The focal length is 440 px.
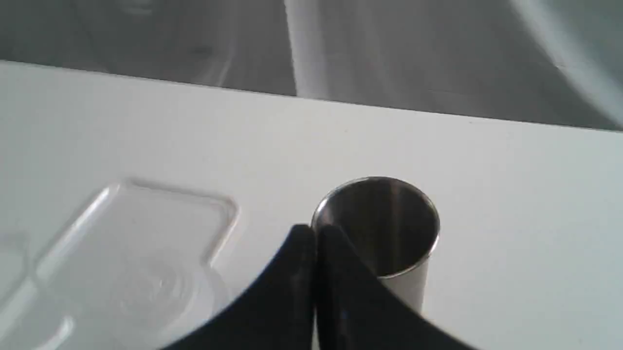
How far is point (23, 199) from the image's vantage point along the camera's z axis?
0.609m

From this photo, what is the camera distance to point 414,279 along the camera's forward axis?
0.291m

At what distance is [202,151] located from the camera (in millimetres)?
613

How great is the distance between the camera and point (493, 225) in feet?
1.455

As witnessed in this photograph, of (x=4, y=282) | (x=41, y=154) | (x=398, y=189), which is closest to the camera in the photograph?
(x=398, y=189)

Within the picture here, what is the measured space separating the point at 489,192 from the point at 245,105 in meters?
0.375

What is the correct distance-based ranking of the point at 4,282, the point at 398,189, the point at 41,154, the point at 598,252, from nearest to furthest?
the point at 398,189
the point at 598,252
the point at 4,282
the point at 41,154

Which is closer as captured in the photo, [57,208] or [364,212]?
[364,212]

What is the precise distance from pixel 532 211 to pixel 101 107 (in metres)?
0.665

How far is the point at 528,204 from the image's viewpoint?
1.494 ft

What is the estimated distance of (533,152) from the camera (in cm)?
50.8

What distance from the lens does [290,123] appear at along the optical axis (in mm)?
628

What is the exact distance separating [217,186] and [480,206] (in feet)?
1.014

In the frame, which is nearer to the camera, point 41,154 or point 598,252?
point 598,252

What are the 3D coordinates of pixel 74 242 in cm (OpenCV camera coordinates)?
(-28.6, 11.1, 52.8)

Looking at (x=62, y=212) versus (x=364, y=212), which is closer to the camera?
(x=364, y=212)

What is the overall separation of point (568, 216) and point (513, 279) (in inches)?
3.76

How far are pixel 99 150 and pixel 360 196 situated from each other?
1.555 ft

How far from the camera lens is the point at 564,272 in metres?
0.394

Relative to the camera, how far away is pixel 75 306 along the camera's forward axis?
462mm

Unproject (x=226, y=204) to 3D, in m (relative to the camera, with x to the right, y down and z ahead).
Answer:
(-0.107, 0.067, 0.529)

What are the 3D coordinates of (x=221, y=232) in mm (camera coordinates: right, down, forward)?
(-106, 93, 499)

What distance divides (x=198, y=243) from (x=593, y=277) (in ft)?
1.265
